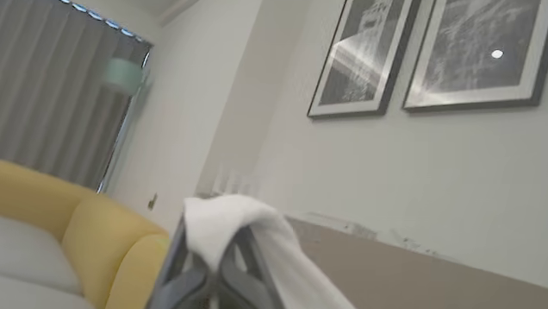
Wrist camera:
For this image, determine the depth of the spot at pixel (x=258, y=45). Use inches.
approx. 87.2 inches
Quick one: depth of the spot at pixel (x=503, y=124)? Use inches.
approx. 50.2 inches
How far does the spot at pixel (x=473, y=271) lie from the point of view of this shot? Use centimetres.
approx. 88.2 centimetres
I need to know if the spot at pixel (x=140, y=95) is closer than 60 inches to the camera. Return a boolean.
false
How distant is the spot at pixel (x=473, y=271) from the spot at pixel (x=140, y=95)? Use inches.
approx. 121.9 inches
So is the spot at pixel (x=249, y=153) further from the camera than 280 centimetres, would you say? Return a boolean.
false
